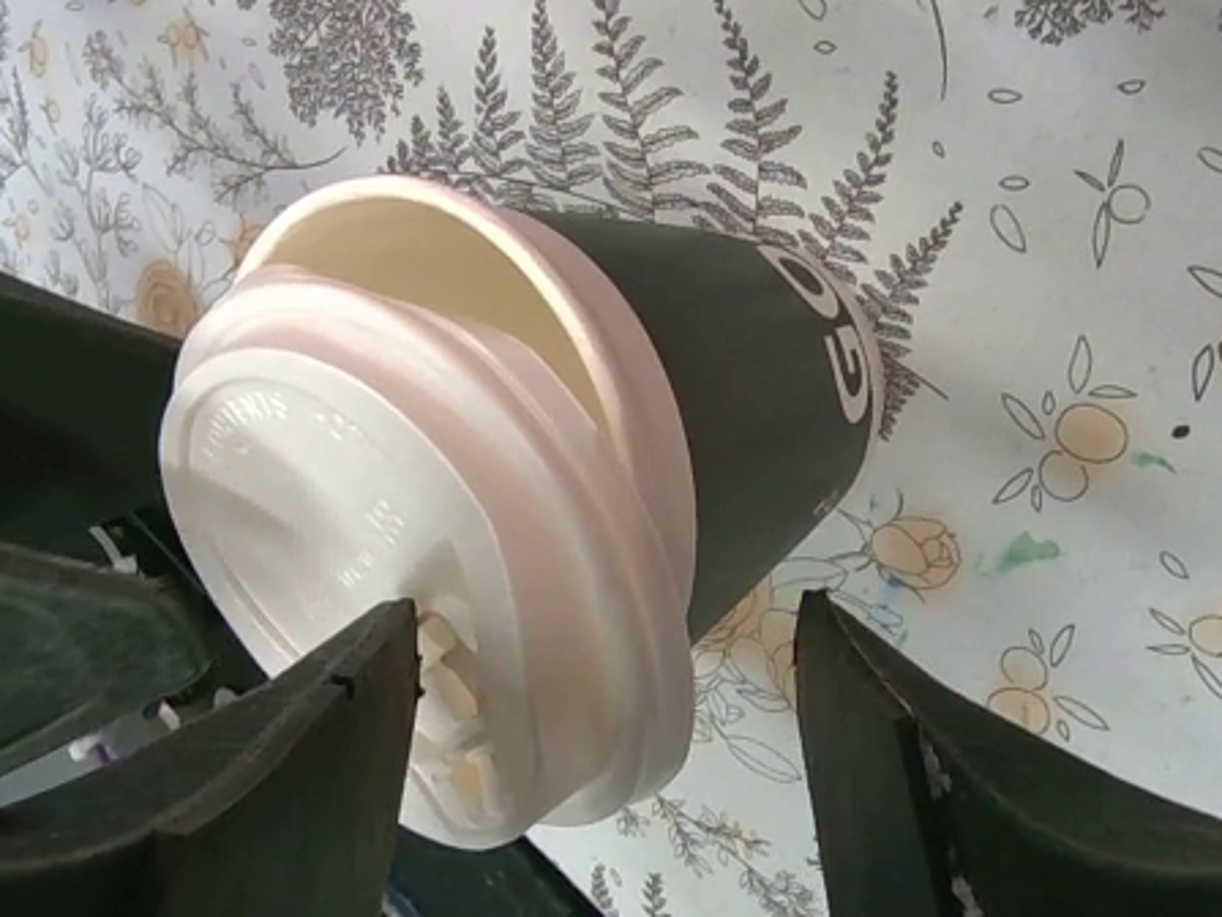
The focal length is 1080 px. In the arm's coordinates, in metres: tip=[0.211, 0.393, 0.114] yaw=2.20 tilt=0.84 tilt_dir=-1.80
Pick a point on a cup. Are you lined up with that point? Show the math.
Cup: pixel (557, 432)
Where the gripper would land, going straight down: (607, 624)
Error right in the image ~ 0.005 m (as if seen from straight overhead; perspective puts the point's pixel left of the landing spot)
Error up in the image ~ 0.031 m
Image right, in the arm's axes = (cos(yaw), sin(yaw)) = (cos(2.20), sin(2.20)) = (-0.589, 0.808)
Image up, in the arm's axes = (-sin(yaw), cos(yaw)) = (-0.808, -0.589)
Move = error right * image right + error up * image up = 0.005 * (-0.589, 0.808) + 0.031 * (-0.808, -0.589) = (-0.028, -0.014) m
Goal = tip + move = (0.211, 0.393) + (-0.028, -0.014) = (0.183, 0.379) m
Distance to move = sqrt((-0.028)**2 + (-0.014)**2) = 0.031 m
Lined up (within 0.02 m)? 0.031 >= 0.02, so no
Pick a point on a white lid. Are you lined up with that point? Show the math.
White lid: pixel (372, 448)
Where the gripper would land, going straight down: (607, 624)
Error right in the image ~ -0.016 m
Error up in the image ~ 0.028 m
Image right, in the arm's axes = (cos(yaw), sin(yaw)) = (cos(2.20), sin(2.20)) = (-0.589, 0.808)
Image up, in the arm's axes = (-sin(yaw), cos(yaw)) = (-0.808, -0.589)
Move = error right * image right + error up * image up = -0.016 * (-0.589, 0.808) + 0.028 * (-0.808, -0.589) = (-0.013, -0.029) m
Goal = tip + move = (0.211, 0.393) + (-0.013, -0.029) = (0.198, 0.364) m
Distance to move = sqrt((-0.013)**2 + (-0.029)**2) = 0.032 m
Lined up (within 0.02 m)? 0.032 >= 0.02, so no
